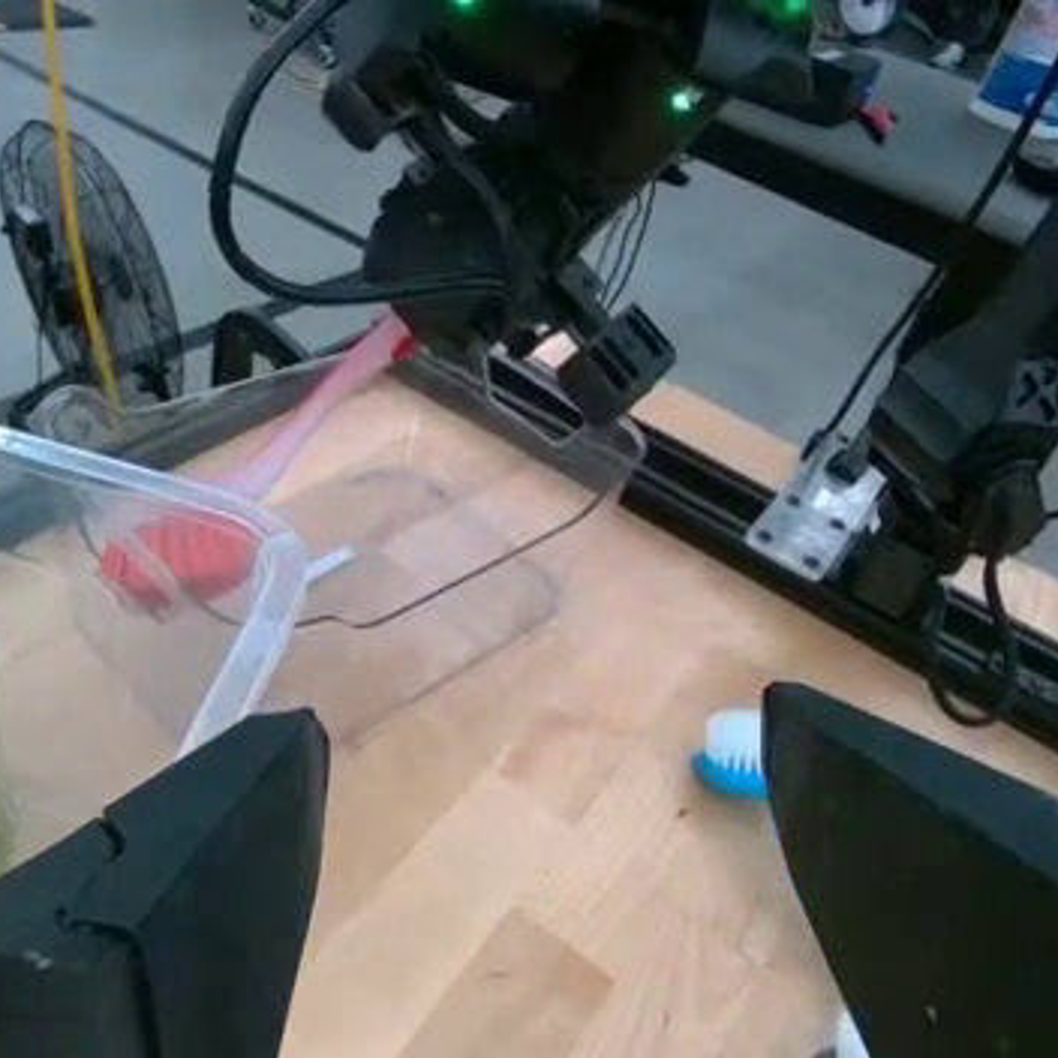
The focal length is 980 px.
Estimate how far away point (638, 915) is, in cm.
40.1
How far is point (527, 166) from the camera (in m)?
0.344
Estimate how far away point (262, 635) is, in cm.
27.5
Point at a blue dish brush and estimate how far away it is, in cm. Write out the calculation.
Location: (728, 767)
Endpoints: (730, 710), (730, 795)
Apparent size = 795 − 710 = 85 px
True size ≈ 3.8 cm
Depth = focal length × true size / apparent size = 980 × 3.8 / 85 = 43.8 cm
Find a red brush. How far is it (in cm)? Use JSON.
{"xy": [202, 545], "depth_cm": 32.4}
